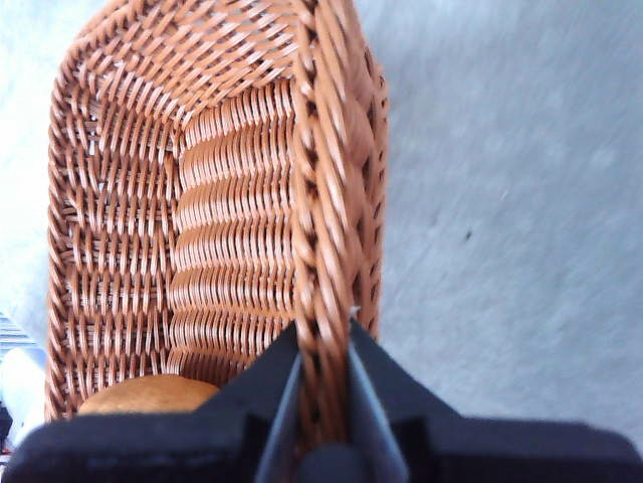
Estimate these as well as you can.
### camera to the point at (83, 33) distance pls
~21.7 cm.

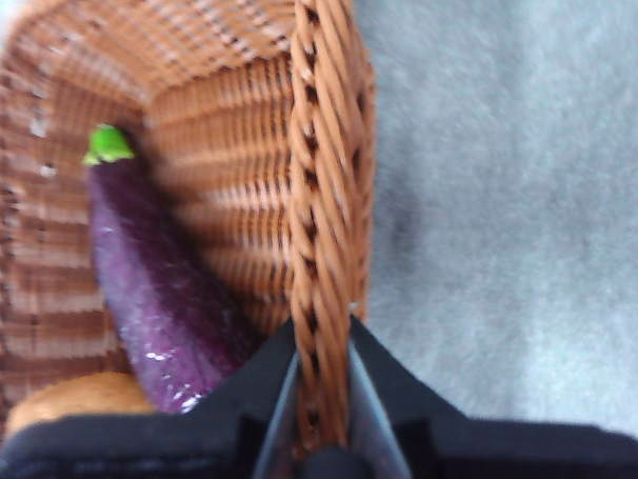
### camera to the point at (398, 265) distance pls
~18.9 cm.

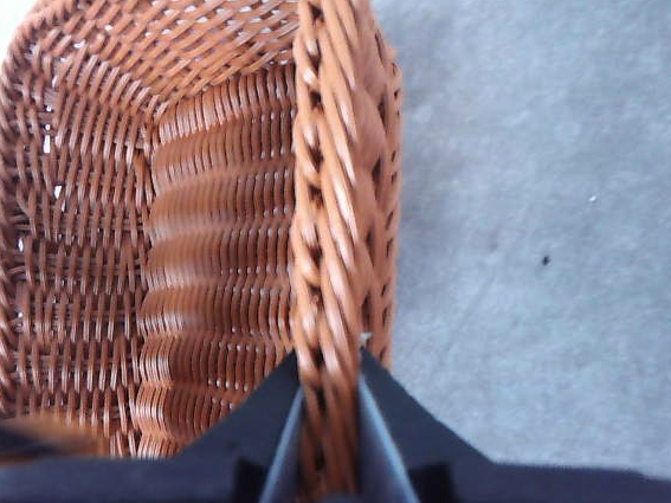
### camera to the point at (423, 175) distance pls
~27.9 cm.

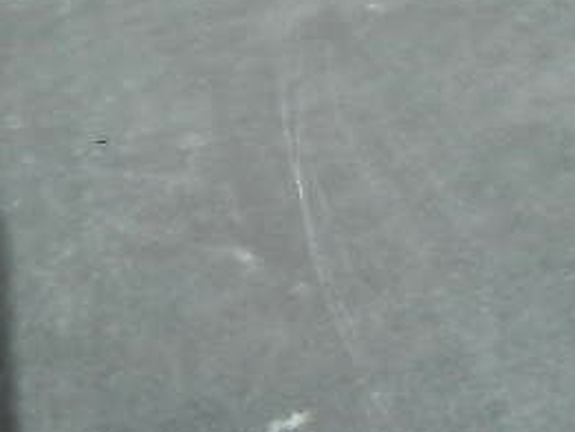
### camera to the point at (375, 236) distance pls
~39.9 cm.

